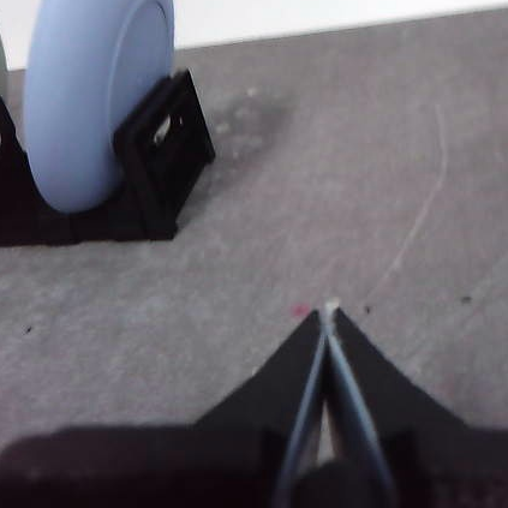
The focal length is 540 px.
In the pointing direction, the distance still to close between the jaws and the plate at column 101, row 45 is 20.0 centimeters.
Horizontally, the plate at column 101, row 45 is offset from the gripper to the left.
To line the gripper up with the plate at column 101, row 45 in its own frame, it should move 12.5 centimeters left and 5.3 centimeters up.
